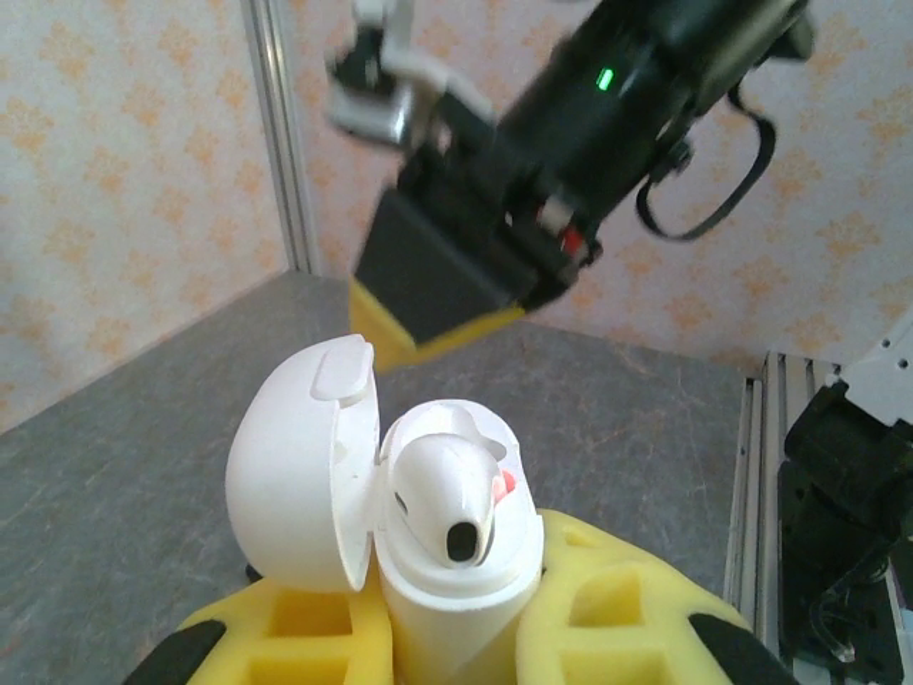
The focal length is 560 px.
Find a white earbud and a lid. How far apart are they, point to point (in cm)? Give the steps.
White earbud: at (445, 478), depth ≈ 6.4 cm
Lid: at (300, 474), depth ≈ 5.8 cm
Gap across the image ≈ 1.5 cm
Depth gap = 6.4 - 5.8 = 0.6 cm
Distance = sqrt(gap across the image^2 + depth gap^2) = sqrt(1.5^2 + 0.6^2) = 1.6 cm
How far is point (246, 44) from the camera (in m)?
0.787
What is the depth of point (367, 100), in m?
0.223
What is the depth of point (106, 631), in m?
0.403
